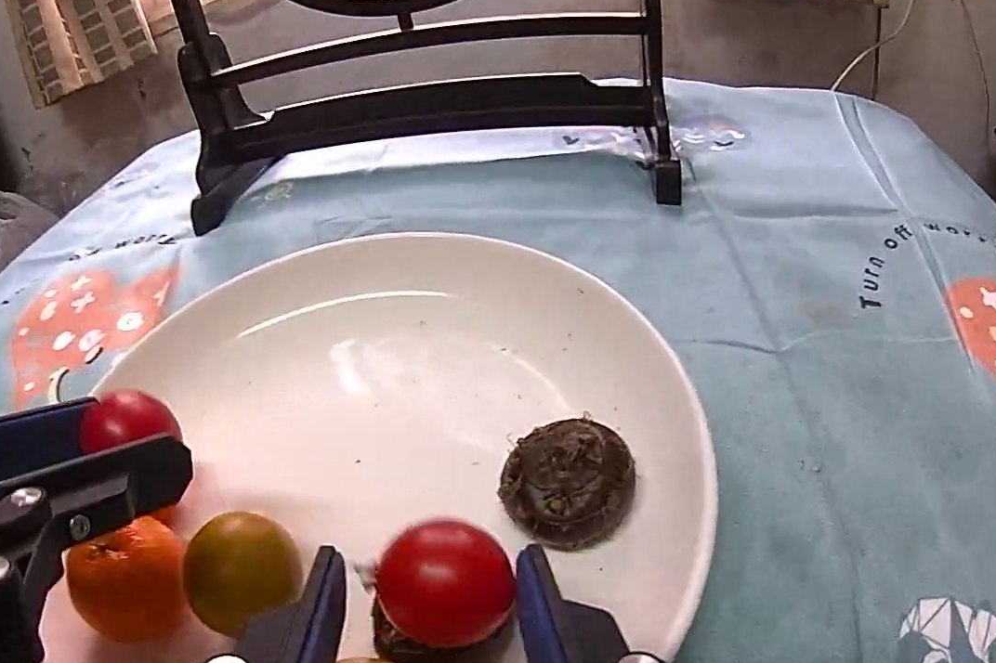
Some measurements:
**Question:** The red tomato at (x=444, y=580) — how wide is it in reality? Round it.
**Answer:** 0.03 m.

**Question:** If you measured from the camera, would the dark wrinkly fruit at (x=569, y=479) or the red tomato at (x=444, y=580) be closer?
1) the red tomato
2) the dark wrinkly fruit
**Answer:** 1

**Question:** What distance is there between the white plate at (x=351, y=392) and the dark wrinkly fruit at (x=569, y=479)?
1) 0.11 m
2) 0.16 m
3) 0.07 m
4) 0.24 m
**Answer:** 1

